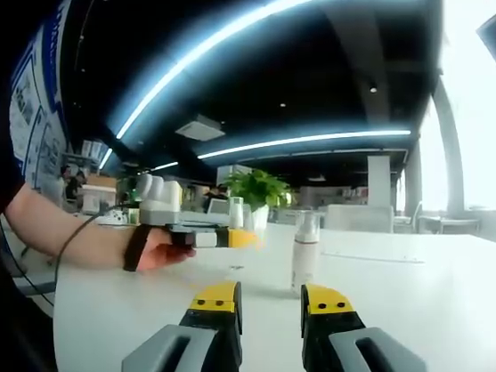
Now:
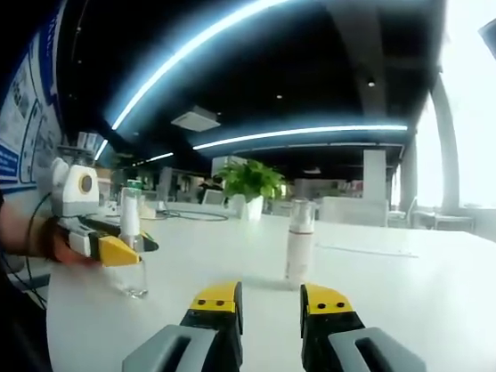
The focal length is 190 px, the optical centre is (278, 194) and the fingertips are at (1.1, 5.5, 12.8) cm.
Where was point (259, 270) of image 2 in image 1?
[264, 279]
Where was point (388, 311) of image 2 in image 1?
[393, 315]
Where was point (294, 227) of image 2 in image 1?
[299, 236]
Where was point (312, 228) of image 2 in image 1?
[317, 237]
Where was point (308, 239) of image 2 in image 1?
[313, 248]
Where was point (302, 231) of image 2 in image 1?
[307, 241]
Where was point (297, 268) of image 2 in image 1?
[303, 277]
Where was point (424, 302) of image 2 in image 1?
[429, 306]
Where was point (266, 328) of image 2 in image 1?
[270, 335]
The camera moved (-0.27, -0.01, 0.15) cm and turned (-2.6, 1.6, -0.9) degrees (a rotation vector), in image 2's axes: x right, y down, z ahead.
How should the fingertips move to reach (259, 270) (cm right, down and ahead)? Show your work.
Match in image 1: (264, 279)
Lens distortion: small
Corrected for the turn = (264, 279) rotated by (2.6, -1.6, 0.9) degrees = (258, 269)
Parallax in x = 258 − 259 = -1 px, too small to triangulate
Estimated depth ≈ 29.9 cm
Right of the camera ≈ -3.2 cm
Down from the camera ≈ 12.8 cm
Offset = (right, down, depth) − fingertips = (-3.2, 12.8, 29.9) − (1.1, 5.5, 12.8) = (-4.3, 7.3, 17.1) cm
Is that point where the fingertips would close? no
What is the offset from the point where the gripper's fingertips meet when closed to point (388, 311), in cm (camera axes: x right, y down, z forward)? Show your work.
Match in image 1: (393, 315)
Lens distortion: too large to triangulate
Estimated depth ≈ 16.3 cm
Right of the camera ≈ 12.9 cm
Down from the camera ≈ 13.6 cm
Offset = (right, down, depth) − fingertips = (12.9, 13.6, 16.3) − (1.1, 5.5, 12.8) = (11.8, 8.1, 3.5) cm
Is that point where the fingertips would close? no
